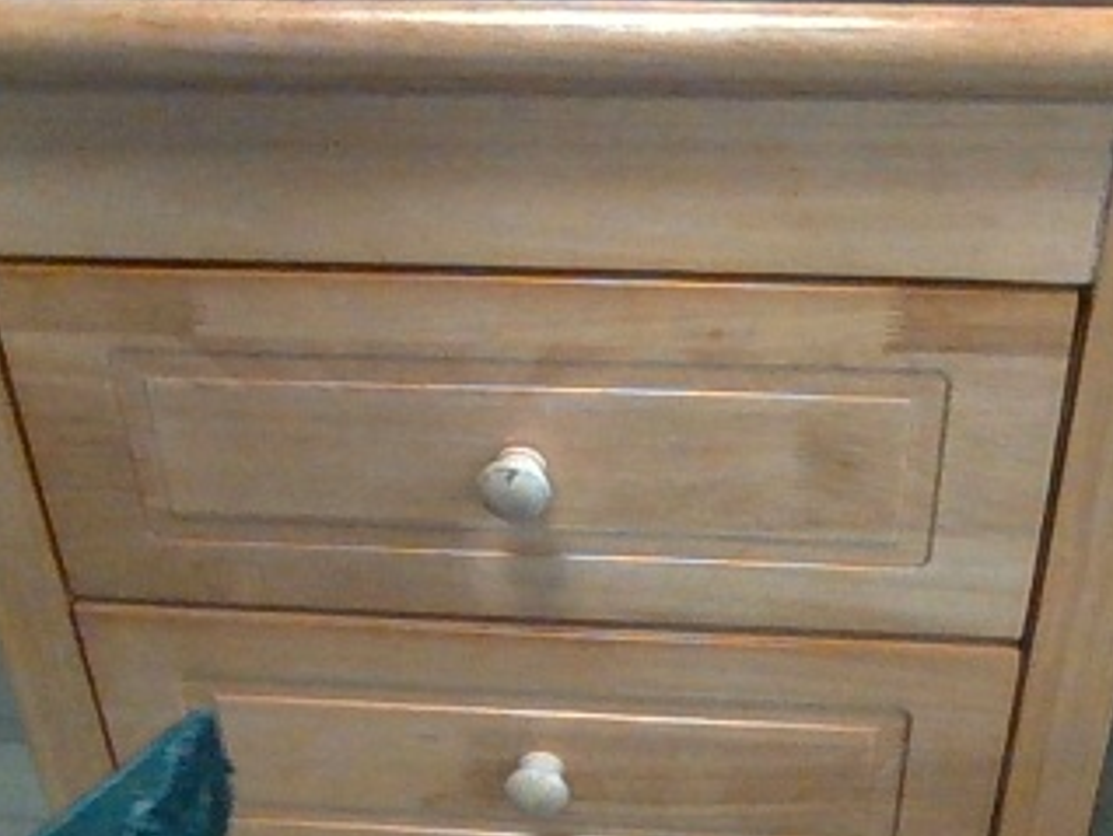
Prompt: What's your best estimate of how long the drawer at (764,452) is?
Response: It's about 14.4 inches long.

